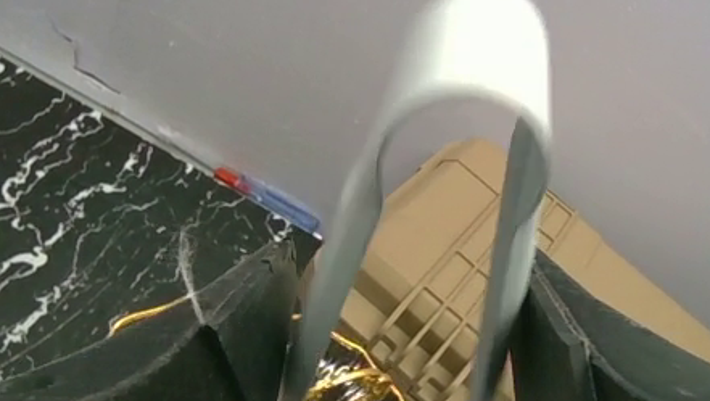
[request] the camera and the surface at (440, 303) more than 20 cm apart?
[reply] Yes.
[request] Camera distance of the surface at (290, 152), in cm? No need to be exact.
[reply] 72
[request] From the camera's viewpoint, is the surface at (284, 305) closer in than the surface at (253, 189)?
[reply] Yes.
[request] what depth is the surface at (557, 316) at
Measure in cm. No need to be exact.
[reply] 10
